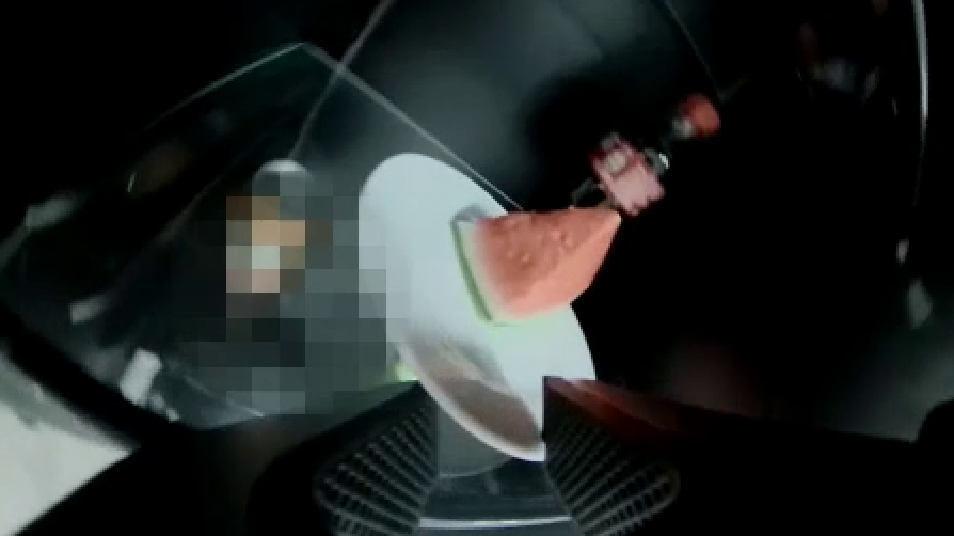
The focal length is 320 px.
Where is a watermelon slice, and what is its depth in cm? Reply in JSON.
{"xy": [526, 261], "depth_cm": 13.5}
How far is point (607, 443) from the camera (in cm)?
5.2
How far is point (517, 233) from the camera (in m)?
0.142
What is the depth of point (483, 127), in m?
0.248
